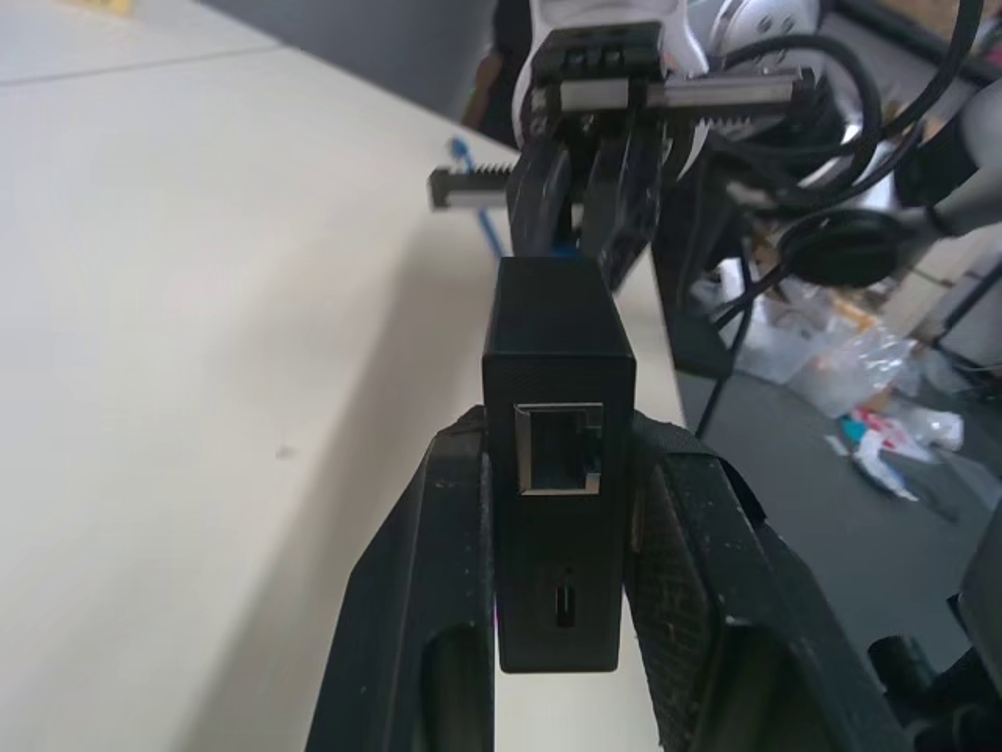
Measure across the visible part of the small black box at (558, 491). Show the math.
Real span: about 6.8 cm
Edges: (558, 259), (558, 671)
Span in the image = 671 - 259 = 412 px
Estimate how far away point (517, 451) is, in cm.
8.2
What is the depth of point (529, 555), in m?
0.085
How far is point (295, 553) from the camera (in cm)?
17.0
